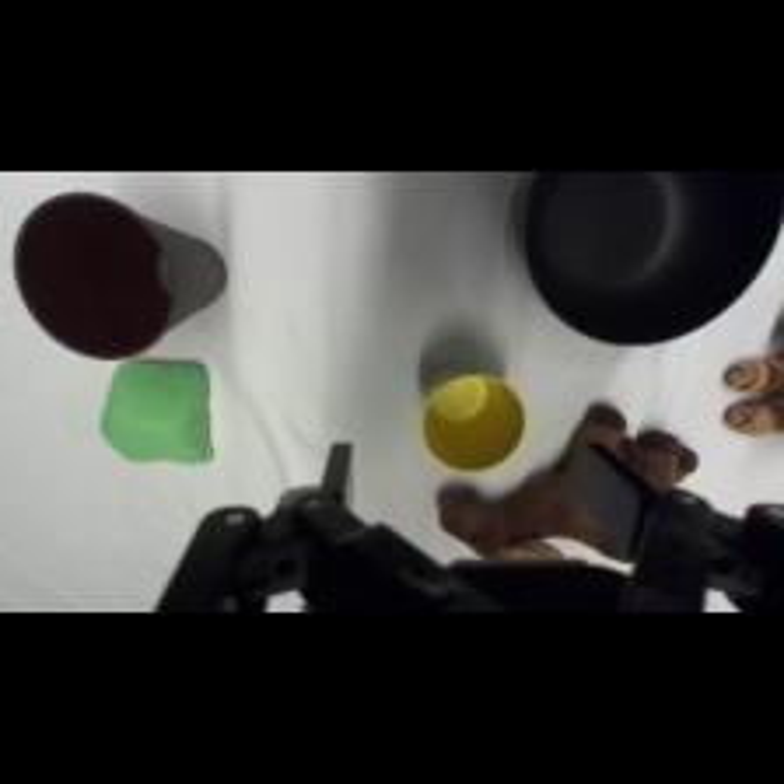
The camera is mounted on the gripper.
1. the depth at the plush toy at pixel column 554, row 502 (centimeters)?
Its depth is about 37.4cm.
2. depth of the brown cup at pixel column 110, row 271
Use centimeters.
About 31.3cm.
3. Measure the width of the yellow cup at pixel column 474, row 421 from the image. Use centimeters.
Around 8.3cm across.
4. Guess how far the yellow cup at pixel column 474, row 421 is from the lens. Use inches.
Roughly 15.1in from the viewpoint.
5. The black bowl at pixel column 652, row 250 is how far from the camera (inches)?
13.8in.
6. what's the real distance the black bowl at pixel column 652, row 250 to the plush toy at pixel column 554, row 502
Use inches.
Close to 9.0in.
